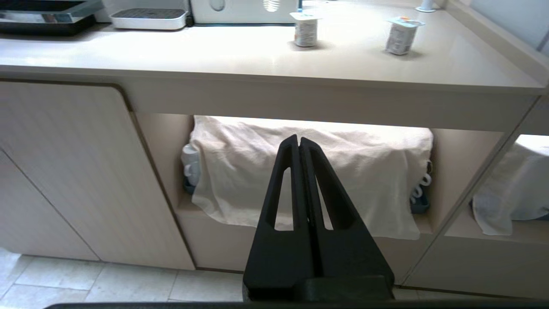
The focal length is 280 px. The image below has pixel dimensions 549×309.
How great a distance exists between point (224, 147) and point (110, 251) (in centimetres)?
68.3

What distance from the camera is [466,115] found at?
0.553 meters

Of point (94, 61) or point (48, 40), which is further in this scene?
point (48, 40)

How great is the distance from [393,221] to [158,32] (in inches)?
33.17

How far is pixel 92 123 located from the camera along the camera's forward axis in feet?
2.120

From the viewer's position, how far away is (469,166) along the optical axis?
696mm

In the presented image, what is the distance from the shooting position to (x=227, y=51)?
2.023ft

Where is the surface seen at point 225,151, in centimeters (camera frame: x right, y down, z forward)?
(-15.5, -1.9, 86.6)

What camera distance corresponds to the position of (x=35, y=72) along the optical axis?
0.571 meters

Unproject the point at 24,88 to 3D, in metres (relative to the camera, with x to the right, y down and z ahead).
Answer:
(-0.539, -0.149, 0.595)

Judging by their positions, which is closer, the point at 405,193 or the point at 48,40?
the point at 48,40

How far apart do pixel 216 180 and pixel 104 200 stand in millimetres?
347

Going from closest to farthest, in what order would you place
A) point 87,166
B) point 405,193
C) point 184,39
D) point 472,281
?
point 184,39 < point 87,166 < point 405,193 < point 472,281

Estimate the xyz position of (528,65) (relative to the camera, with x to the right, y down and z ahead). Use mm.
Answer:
(488, -179, 536)

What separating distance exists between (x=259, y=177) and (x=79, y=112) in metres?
0.495

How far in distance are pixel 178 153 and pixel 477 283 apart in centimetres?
117.1

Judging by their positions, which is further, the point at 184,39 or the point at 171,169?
the point at 171,169

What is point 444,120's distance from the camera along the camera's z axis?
0.564m

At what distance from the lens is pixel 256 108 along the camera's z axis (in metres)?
0.583

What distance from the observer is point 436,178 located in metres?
0.838

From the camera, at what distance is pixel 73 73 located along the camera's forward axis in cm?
56.4

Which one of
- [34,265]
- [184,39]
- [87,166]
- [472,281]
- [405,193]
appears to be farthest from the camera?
[34,265]

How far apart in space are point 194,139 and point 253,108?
1.168 ft
